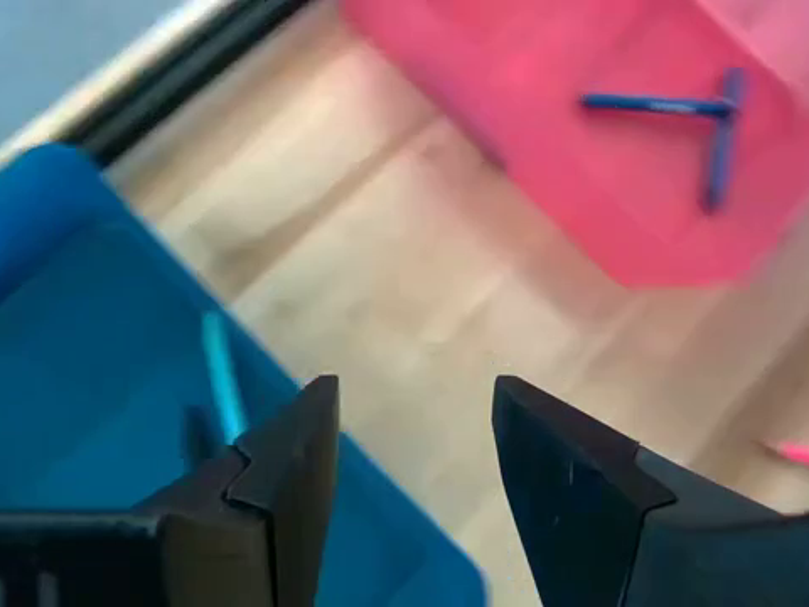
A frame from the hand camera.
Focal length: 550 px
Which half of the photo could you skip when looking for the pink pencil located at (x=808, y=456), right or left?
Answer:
left
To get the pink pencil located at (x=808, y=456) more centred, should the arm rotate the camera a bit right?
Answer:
yes
